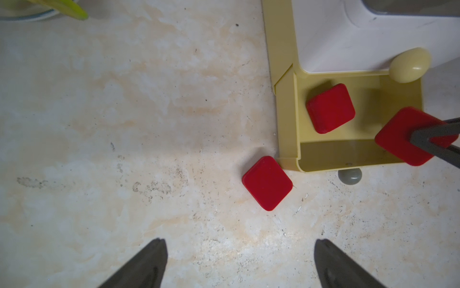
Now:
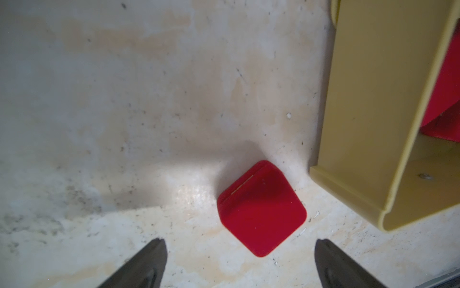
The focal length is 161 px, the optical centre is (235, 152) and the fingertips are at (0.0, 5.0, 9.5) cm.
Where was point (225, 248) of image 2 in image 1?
[248, 215]
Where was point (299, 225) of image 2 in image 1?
[289, 190]
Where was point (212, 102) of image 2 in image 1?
[237, 130]
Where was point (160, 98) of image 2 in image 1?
[216, 129]
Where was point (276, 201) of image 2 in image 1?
[272, 173]
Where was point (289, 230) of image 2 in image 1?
[283, 193]
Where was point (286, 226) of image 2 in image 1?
[281, 190]
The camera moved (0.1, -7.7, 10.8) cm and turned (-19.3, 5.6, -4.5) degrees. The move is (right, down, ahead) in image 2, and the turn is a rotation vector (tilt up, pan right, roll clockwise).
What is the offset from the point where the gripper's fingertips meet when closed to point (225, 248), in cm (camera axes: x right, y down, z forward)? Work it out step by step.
Same point in image 1: (248, 215)
Lens distortion: small
Without the rotation = (248, 215) rotated by (19.3, -5.6, 4.5) degrees = (229, 158)
Shift in y = 158 - 248 = -90 px
Pixels from centre = 158 - 152 = 6 px
Depth = (focal length · move down - pixels from centre · move ahead) / shift = (161 · (-7.7) - 6 · 10.8) / (-90) = (-1239.7 - 64.8) / (-90) = -1304.5 / (-90) = 14.5 cm
Right of the camera ≈ -0.9 cm
Down from the camera ≈ 8.1 cm
From the fingertips = (right, down, depth) - fingertips = (-0.9, 8.1, 14.5) - (0.0, 5.0, 9.5) = (-0.9, 3.1, 5.0) cm
Between the fingers? no
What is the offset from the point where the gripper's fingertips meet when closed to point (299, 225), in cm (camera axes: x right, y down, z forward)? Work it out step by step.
Same point in image 1: (289, 190)
Lens distortion: small
Without the rotation = (289, 190) rotated by (19.3, -5.6, 4.5) degrees = (270, 138)
Shift in y = 138 - 225 = -87 px
Pixels from centre = 138 - 152 = -14 px
Depth = (focal length · move down - pixels from centre · move ahead) / shift = (161 · (-7.7) - (-14) · 10.8) / (-87) = (-1239.7 - (-151.2)) / (-87) = -1088.5 / (-87) = 12.5 cm
Right of the camera ≈ 5.0 cm
Down from the camera ≈ 5.2 cm
From the fingertips = (right, down, depth) - fingertips = (5.0, 5.2, 12.5) - (0.0, 5.0, 9.5) = (5.0, 0.2, 3.0) cm
Between the fingers? no
